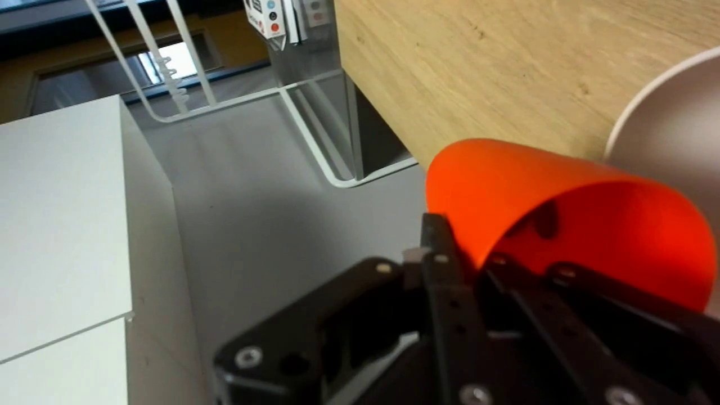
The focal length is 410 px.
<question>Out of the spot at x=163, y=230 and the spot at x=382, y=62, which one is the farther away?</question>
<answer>the spot at x=163, y=230</answer>
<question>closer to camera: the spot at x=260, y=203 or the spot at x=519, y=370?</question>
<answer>the spot at x=519, y=370</answer>
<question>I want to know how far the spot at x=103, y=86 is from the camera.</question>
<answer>approximately 1871 millimetres</answer>
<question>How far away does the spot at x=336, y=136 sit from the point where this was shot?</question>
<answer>approximately 1185 millimetres</answer>
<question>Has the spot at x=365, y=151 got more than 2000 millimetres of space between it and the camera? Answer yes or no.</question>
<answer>no</answer>
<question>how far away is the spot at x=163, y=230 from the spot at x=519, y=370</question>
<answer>approximately 996 millimetres</answer>
